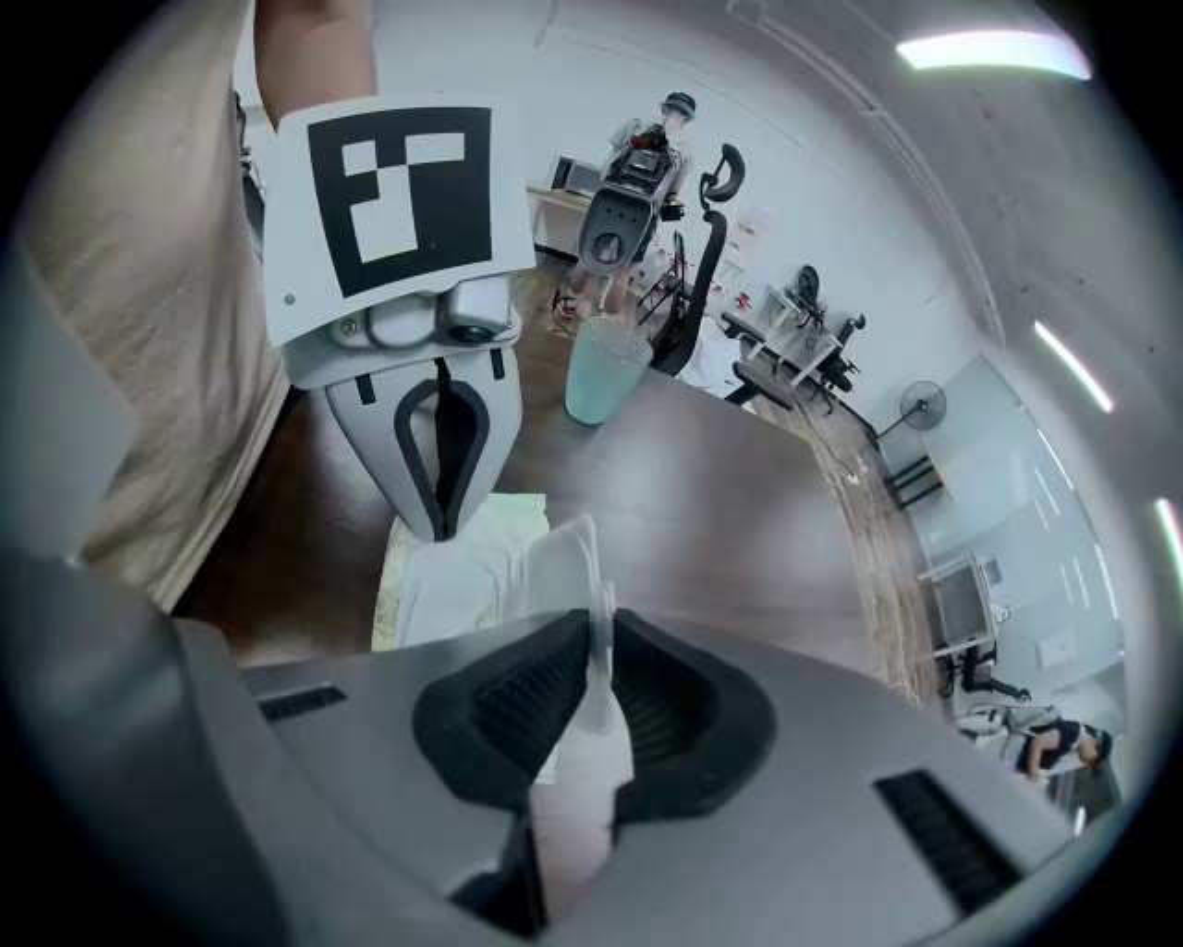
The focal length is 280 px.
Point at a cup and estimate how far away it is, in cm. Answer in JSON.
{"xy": [610, 359], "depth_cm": 24.9}
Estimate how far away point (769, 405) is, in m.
2.38
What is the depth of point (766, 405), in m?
2.34
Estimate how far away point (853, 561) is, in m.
0.38
